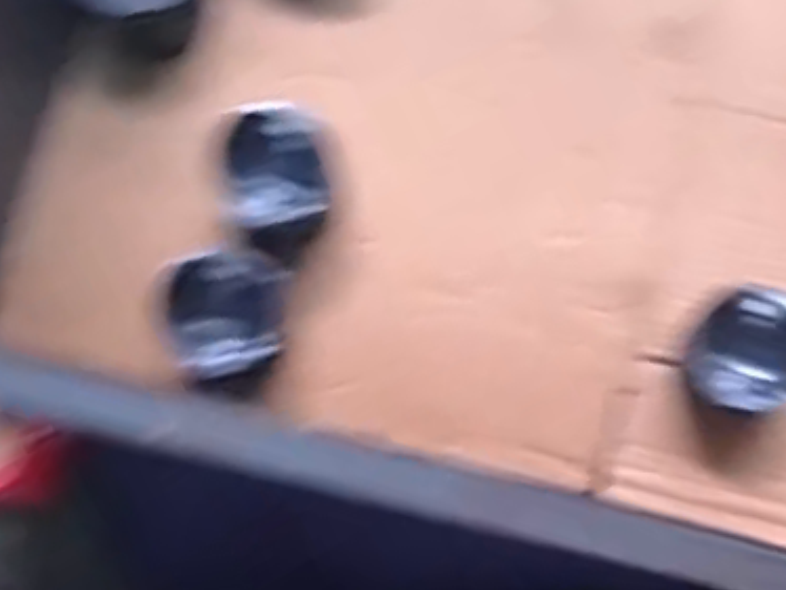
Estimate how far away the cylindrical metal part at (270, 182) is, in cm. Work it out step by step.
Opposite edges: (287, 102), (287, 264)
Actual span ≈ 11.7 cm
Span in pixels = 264 − 102 = 162 px
Focal length ≈ 1190 px
Depth = focal length × actual span ÷ span in pixels = 1190 × 11.7 ÷ 162 = 85.9 cm
